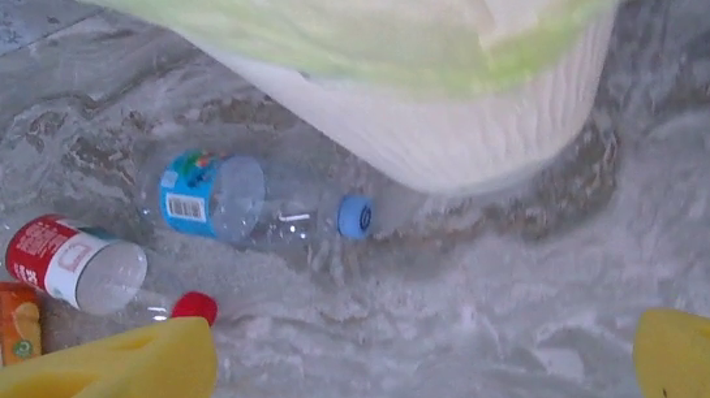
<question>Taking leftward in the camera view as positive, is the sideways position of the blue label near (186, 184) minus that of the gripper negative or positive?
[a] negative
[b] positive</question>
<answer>b</answer>
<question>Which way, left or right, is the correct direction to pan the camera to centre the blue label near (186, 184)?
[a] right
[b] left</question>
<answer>b</answer>
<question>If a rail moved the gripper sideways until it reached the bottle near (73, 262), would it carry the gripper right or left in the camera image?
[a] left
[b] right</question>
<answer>a</answer>
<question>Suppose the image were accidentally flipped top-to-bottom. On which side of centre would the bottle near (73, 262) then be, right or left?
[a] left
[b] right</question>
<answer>a</answer>
